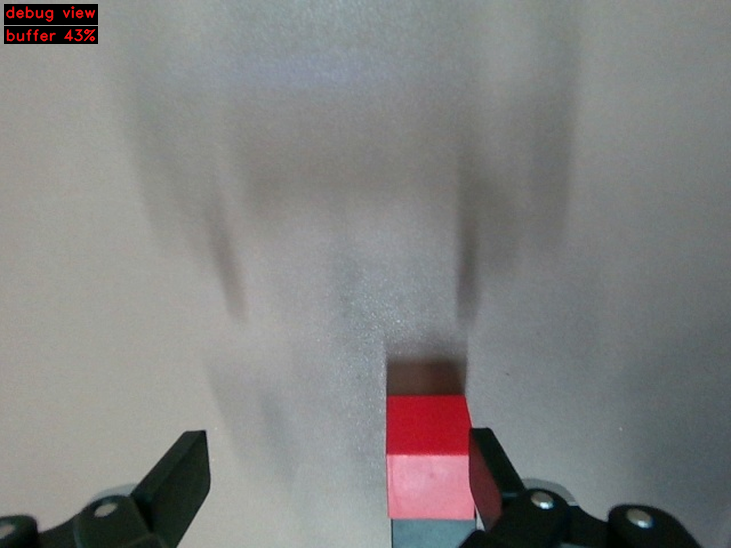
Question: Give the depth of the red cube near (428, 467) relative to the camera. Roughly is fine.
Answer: approx. 166 mm

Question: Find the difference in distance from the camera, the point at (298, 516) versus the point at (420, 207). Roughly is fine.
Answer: approx. 67 mm

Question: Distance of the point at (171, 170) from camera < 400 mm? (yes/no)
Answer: yes

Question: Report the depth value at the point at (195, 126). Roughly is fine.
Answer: approx. 157 mm

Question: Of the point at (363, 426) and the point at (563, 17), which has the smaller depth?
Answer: the point at (563, 17)

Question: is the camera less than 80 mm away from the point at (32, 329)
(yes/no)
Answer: no

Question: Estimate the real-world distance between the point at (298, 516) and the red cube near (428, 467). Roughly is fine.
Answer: approx. 105 mm

